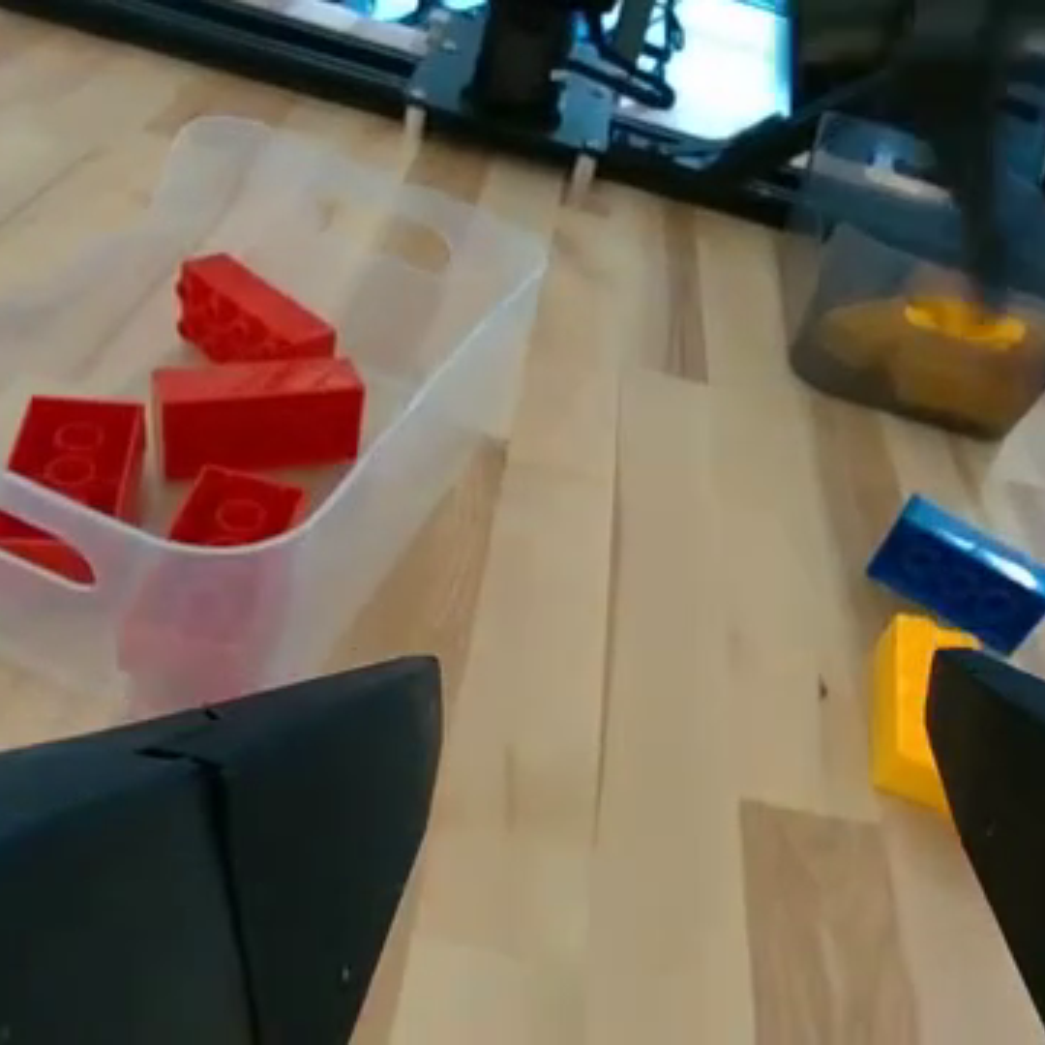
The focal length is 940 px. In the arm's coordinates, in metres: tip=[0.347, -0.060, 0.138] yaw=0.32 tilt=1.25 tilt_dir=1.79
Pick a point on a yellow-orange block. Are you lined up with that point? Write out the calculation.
Yellow-orange block: at (895, 727)
Where the gripper would land if lowered vertically: below the image
Offset right in the image ≈ 0.125 m
Offset up in the image ≈ 0.120 m
Image right, in the arm's axes = (cos(yaw), sin(yaw)) = (cos(0.32), sin(0.32)) = (0.949, 0.315)
Image up, in the arm's axes = (-sin(yaw), cos(yaw)) = (-0.315, 0.949)
Move = offset right * image right + offset up * image up = 0.125 * (0.949, 0.315) + 0.120 * (-0.315, 0.949) = (0.081, 0.153) m
Goal = tip + move = (0.347, -0.060) + (0.081, 0.153) = (0.428, 0.093) m
Length of the move = sqrt(0.081^2 + 0.153^2) = 0.173 m
Lined up (within 0.02 m)? 0.173 >= 0.02, so no
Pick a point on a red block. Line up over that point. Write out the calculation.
Red block: at (256, 416)
Where the gripper would land if lowered vertically: below the image
Offset right in the image ≈ -0.095 m
Offset up in the image ≈ 0.188 m
Image right, in the arm's axes = (cos(yaw), sin(yaw)) = (cos(0.32), sin(0.32)) = (0.949, 0.315)
Image up, in the arm's axes = (-sin(yaw), cos(yaw)) = (-0.315, 0.949)
Move = offset right * image right + offset up * image up = -0.095 * (0.949, 0.315) + 0.188 * (-0.315, 0.949) = (-0.149, 0.148) m
Goal = tip + move = (0.347, -0.060) + (-0.149, 0.148) = (0.198, 0.088) m
Length of the move = sqrt((-0.149)^2 + 0.148^2) = 0.210 m
Lined up before the move (within 0.02 m)? 0.210 >= 0.02, so no
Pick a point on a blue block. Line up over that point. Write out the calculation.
Blue block: at (941, 564)
Where the gripper would land if lowered vertically: below the image
Offset right in the image ≈ 0.161 m
Offset up in the image ≈ 0.200 m
Image right, in the arm's axes = (cos(yaw), sin(yaw)) = (cos(0.32), sin(0.32)) = (0.949, 0.315)
Image up, in the arm's axes = (-sin(yaw), cos(yaw)) = (-0.315, 0.949)
Move = offset right * image right + offset up * image up = 0.161 * (0.949, 0.315) + 0.200 * (-0.315, 0.949) = (0.090, 0.241) m
Goal = tip + move = (0.347, -0.060) + (0.090, 0.241) = (0.437, 0.181) m
Length of the move = sqrt(0.090^2 + 0.241^2) = 0.257 m
Lined up before the move (within 0.02 m)? 0.257 >= 0.02, so no
